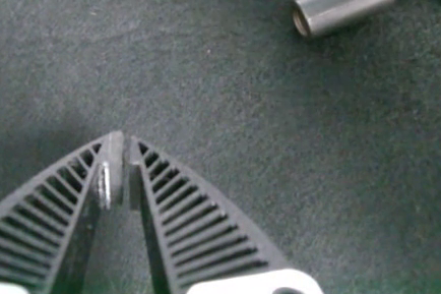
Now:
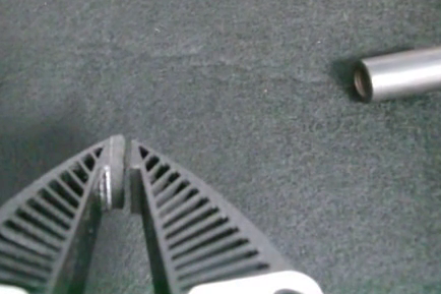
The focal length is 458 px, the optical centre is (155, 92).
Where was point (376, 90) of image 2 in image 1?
[313, 27]
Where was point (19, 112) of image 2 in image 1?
out of view
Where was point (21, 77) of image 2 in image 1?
out of view
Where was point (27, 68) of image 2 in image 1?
out of view
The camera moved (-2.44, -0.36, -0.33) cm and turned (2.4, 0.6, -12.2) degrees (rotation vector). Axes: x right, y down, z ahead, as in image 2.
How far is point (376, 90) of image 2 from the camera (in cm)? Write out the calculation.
Same point in image 1: (313, 27)
Lens distortion: small
With the camera's turn undone = (313, 27) rotated by (-2.4, -0.6, 12.2) degrees = (315, 81)
Parallax in x = 315 − 376 = -61 px
Pixels from centre = 315 − 155 = 160 px
Depth = (focal length × move right − pixels from centre × move ahead) ÷ parallax = (458 × (-2.44) − 160 × (-0.33)) ÷ (-61) = (-1117.52 − (-52.8)) ÷ (-61) = -1064.72 ÷ (-61) = 17.5 cm
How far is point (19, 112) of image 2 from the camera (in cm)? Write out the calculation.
Same point in image 1: out of view, so can't triangulate
Depth by eye ≈ 20.6 cm
